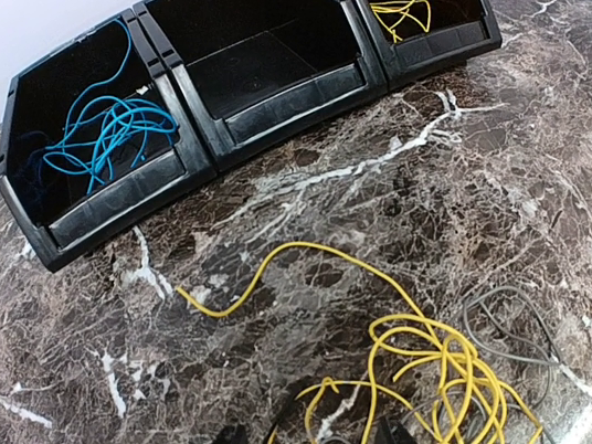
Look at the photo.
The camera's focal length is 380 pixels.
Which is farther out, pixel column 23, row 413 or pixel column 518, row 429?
pixel column 23, row 413
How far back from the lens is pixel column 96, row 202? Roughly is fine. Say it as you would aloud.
twenty centimetres
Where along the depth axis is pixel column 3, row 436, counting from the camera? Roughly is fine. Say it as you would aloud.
seventeen centimetres
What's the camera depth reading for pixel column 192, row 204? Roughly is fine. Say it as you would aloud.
twenty-four centimetres
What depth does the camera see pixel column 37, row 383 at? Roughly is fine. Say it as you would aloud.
eighteen centimetres
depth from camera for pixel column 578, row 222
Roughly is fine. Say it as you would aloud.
nineteen centimetres
